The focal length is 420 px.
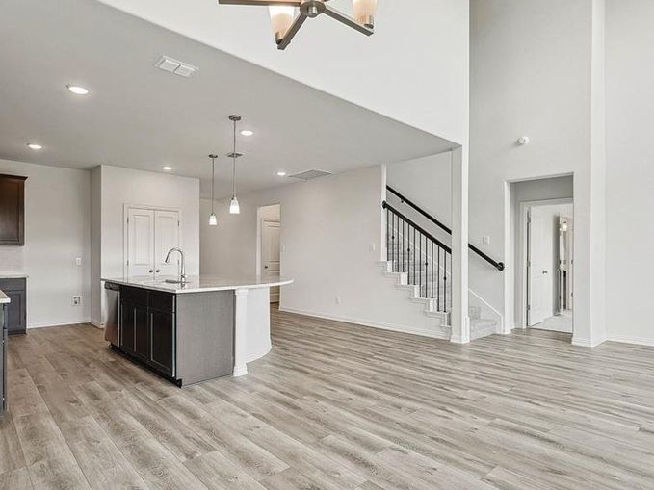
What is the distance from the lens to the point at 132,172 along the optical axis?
668 cm

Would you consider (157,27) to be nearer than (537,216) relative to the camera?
Yes

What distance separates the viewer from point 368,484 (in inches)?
84.7

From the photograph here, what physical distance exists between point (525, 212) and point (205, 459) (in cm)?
640

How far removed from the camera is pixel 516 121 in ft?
21.6

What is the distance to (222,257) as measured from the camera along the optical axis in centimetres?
1002

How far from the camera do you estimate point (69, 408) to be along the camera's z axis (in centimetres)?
304

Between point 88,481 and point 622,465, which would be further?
point 622,465

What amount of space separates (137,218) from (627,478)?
669 centimetres

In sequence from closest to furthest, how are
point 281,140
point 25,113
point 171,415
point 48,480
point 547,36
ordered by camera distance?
point 48,480, point 171,415, point 25,113, point 281,140, point 547,36

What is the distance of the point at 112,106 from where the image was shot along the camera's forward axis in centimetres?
395

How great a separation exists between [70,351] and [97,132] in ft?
8.68

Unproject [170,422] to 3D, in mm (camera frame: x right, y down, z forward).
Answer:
(-1121, 1269, 2863)

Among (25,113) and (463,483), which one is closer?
(463,483)

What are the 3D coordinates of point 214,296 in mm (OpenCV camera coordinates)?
(-1094, 503, 3921)

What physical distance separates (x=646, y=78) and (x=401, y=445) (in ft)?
19.8

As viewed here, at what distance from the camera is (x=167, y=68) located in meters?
3.17

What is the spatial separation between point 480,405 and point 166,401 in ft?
8.25

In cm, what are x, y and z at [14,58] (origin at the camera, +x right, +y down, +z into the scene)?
(-232, -139, 295)

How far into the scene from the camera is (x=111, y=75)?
10.8 ft

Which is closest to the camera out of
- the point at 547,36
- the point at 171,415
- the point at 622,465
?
the point at 622,465

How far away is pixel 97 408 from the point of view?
3.06 m

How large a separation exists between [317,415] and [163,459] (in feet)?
3.75
